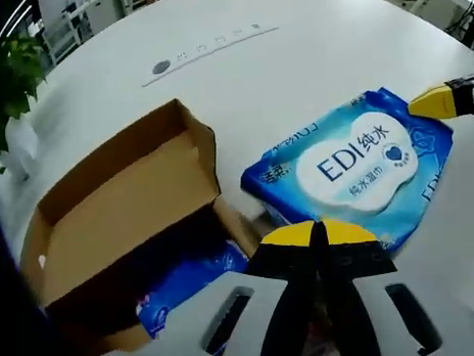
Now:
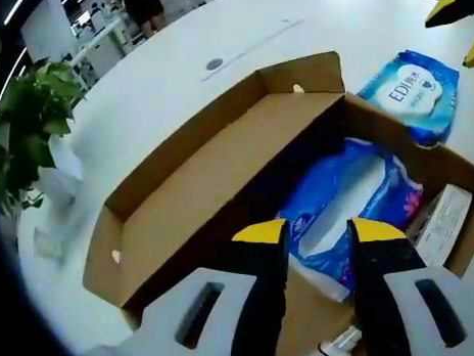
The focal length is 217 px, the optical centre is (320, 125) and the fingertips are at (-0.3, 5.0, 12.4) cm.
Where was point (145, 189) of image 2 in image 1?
[72, 200]
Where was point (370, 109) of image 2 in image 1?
[234, 232]
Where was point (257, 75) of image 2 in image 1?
[175, 105]
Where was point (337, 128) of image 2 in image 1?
[214, 229]
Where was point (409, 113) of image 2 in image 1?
[340, 205]
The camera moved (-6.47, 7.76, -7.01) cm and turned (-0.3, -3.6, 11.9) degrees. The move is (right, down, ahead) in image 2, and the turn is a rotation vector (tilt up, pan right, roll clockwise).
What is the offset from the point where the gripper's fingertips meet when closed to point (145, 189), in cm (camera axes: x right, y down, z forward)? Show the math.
Same point in image 1: (72, 200)
Lens distortion: too large to triangulate
Depth by eye ≈ 20.0 cm
Right of the camera ≈ -22.3 cm
Down from the camera ≈ 8.2 cm
From the fingertips = (right, down, depth) - fingertips = (-22.3, 8.2, 20.0) - (-0.3, 5.0, 12.4) = (-22.0, 3.2, 7.6) cm
Would closing now pinch that exact spot? no
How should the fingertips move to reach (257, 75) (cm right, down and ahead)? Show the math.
Same point in image 1: (175, 105)
Lens distortion: too large to triangulate
Depth by eye ≈ 28.9 cm
Right of the camera ≈ -8.7 cm
Down from the camera ≈ -7.0 cm
From the fingertips = (right, down, depth) - fingertips = (-8.7, -7.0, 28.9) - (-0.3, 5.0, 12.4) = (-8.4, -12.0, 16.5) cm
Would closing now pinch that exact spot? no
